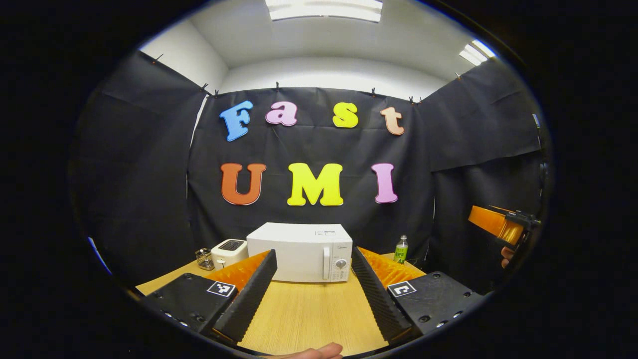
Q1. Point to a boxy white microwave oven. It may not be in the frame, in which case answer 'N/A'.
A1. column 298, row 252

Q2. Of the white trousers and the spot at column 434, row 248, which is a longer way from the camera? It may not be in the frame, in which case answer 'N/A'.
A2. N/A

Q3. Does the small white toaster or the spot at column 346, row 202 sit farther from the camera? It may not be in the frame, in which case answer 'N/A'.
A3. The spot at column 346, row 202.

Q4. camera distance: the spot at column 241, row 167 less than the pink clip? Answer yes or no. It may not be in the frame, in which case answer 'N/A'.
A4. N/A

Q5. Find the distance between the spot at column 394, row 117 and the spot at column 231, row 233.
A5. Approximately 1.468 m.

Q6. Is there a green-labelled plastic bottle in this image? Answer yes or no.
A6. Yes.

